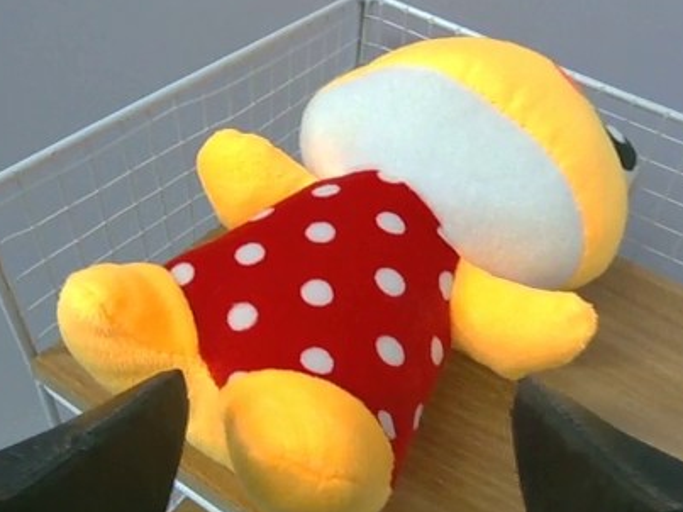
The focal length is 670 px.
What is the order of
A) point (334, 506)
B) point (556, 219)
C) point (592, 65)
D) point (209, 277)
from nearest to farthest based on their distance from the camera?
1. point (334, 506)
2. point (209, 277)
3. point (556, 219)
4. point (592, 65)

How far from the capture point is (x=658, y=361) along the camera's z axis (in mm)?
246

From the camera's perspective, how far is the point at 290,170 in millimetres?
219

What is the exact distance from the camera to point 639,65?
0.35m

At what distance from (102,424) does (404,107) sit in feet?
0.45

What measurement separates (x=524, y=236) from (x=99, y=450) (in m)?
0.14

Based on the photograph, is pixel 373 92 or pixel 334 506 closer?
pixel 334 506

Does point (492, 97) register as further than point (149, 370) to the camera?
Yes

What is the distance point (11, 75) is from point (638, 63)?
12.84 inches

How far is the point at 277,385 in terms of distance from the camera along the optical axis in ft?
0.51

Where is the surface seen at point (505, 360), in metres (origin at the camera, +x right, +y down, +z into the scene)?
(0.048, 0.031, 0.193)

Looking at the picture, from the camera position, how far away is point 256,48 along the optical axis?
256 millimetres

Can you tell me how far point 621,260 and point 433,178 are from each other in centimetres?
13.4

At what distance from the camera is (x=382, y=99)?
21.3 cm

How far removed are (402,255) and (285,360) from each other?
4.8 centimetres

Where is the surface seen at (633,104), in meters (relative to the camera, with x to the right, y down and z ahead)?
(0.115, -0.060, 0.263)

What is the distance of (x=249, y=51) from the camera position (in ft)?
0.83

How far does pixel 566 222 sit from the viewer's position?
200mm

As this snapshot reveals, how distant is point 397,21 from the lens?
30.5 centimetres

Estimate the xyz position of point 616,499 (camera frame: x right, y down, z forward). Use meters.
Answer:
(0.036, 0.032, 0.083)

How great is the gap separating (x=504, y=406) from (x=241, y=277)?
106 millimetres

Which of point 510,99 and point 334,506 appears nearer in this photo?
point 334,506

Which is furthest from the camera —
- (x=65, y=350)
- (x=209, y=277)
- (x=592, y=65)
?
(x=592, y=65)
